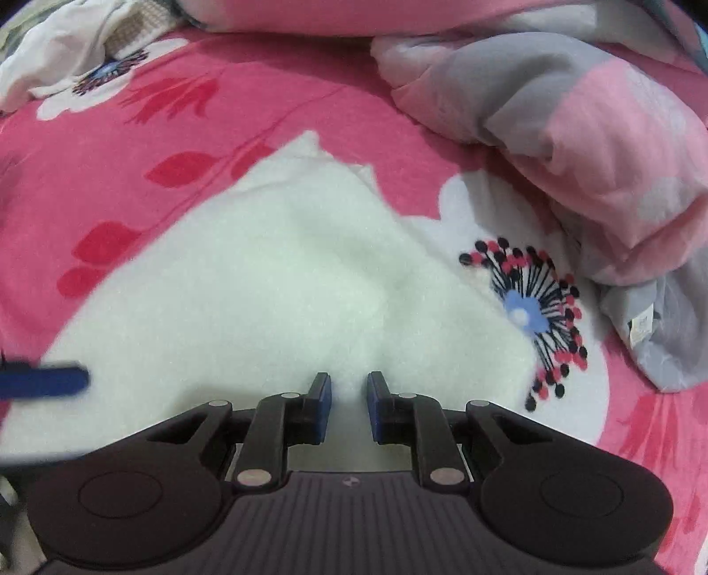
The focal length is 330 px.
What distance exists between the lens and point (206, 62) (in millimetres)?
287

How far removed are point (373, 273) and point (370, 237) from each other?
0.059 ft

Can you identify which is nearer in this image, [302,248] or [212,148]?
[302,248]

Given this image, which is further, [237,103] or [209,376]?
[237,103]

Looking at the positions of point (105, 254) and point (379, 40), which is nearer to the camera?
point (105, 254)

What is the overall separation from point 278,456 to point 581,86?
0.22 m

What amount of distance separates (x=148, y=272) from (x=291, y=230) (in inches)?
3.02

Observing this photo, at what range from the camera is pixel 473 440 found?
7.9 cm

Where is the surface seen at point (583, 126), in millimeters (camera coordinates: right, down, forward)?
(125, -96, 127)

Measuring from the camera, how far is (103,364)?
0.382 ft

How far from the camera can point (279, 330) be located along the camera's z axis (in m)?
0.14

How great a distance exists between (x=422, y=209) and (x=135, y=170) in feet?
0.80

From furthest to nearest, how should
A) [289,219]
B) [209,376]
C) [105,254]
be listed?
[105,254] → [289,219] → [209,376]

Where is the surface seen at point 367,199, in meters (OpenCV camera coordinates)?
(0.007, -0.053, 0.160)

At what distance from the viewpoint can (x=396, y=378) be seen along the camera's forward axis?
132 millimetres

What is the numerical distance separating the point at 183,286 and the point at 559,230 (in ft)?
0.94

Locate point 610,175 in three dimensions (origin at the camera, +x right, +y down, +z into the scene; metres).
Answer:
(0.141, -0.071, 0.130)

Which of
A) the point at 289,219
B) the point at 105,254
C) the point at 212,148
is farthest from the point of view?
the point at 212,148

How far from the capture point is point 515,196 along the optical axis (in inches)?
9.85

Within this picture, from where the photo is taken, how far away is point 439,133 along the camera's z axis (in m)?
0.26

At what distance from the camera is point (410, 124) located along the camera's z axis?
0.27 metres

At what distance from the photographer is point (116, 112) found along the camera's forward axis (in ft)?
0.81

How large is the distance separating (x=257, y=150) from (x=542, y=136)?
0.21 m
